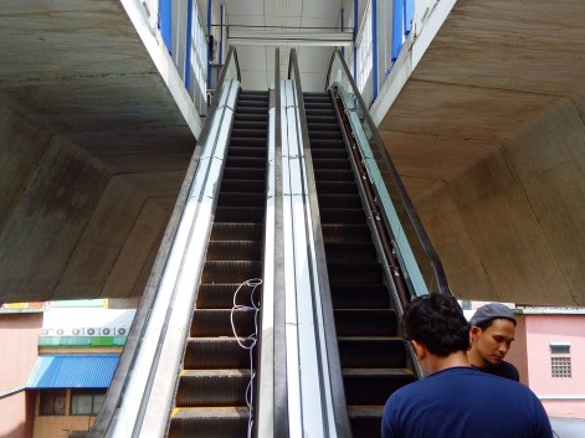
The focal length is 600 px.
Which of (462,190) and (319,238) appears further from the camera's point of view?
(462,190)

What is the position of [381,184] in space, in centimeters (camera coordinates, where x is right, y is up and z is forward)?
(83, 32, 551)

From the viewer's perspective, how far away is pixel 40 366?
72.3 ft

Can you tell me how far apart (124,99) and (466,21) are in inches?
138

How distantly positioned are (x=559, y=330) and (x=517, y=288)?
600 inches

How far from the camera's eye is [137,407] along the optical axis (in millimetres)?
3046

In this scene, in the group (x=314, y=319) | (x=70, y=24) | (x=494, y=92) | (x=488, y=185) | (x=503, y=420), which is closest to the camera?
(x=503, y=420)

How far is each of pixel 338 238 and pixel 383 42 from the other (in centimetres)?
460

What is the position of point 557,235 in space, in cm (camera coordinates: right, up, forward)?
(289, -18, 641)

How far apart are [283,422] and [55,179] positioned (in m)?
5.51

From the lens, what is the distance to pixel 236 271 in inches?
190

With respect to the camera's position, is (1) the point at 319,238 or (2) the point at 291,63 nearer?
(1) the point at 319,238

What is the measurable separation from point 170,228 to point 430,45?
249cm

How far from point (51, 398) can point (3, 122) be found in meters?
18.8

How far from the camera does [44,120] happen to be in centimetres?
638

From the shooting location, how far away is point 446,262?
1083 centimetres

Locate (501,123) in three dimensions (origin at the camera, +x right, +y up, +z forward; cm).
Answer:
(221, 101, 624)

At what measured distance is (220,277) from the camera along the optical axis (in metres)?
4.82

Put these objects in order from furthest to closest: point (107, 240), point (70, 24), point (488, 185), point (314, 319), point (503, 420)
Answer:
point (107, 240) → point (488, 185) → point (70, 24) → point (314, 319) → point (503, 420)

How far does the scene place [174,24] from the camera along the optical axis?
7.61m

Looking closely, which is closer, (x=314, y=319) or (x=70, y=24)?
(x=314, y=319)

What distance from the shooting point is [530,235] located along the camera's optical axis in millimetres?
7010

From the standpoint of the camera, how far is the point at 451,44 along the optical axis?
15.1 feet
